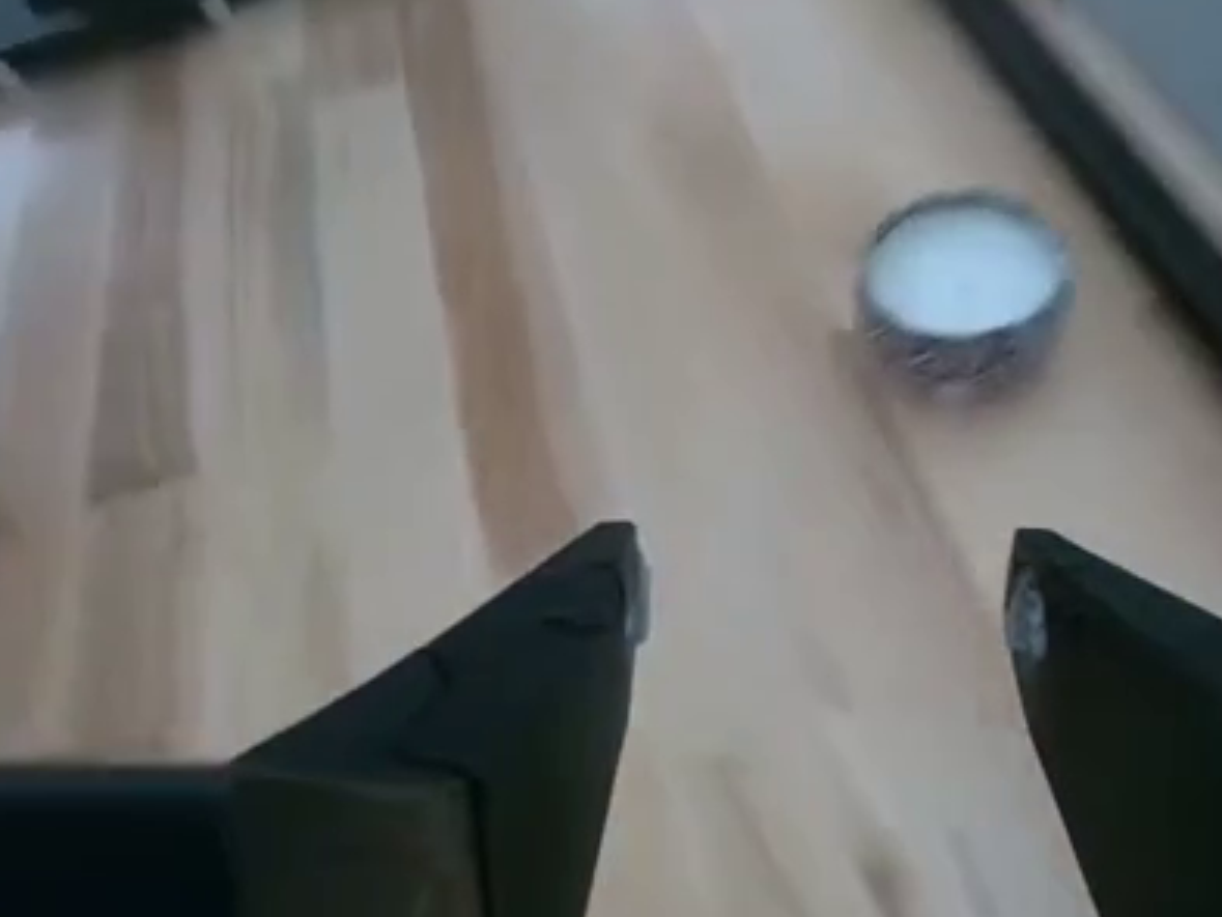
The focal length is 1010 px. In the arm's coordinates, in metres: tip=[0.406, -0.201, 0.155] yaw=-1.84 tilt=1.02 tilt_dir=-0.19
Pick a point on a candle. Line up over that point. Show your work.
Candle: at (968, 278)
Where the gripper would land: (856, 896)
Offset right in the image ≈ 0.046 m
Offset up in the image ≈ 0.158 m
Image right, in the arm's axes = (cos(yaw), sin(yaw)) = (cos(-1.84), sin(-1.84)) = (-0.266, -0.964)
Image up, in the arm's axes = (-sin(yaw), cos(yaw)) = (0.964, -0.266)
Move = offset right · image right + offset up · image up = 0.046 · (-0.266, -0.964) + 0.158 · (0.964, -0.266) = (0.140, -0.086) m
New position = tip + move = (0.406, -0.201) + (0.140, -0.086) = (0.546, -0.287) m
Length of the move = √(0.140² + (-0.086)²) = 0.164 m
Lined up before the move (within 0.02 m)? 0.164 ≥ 0.02, so no
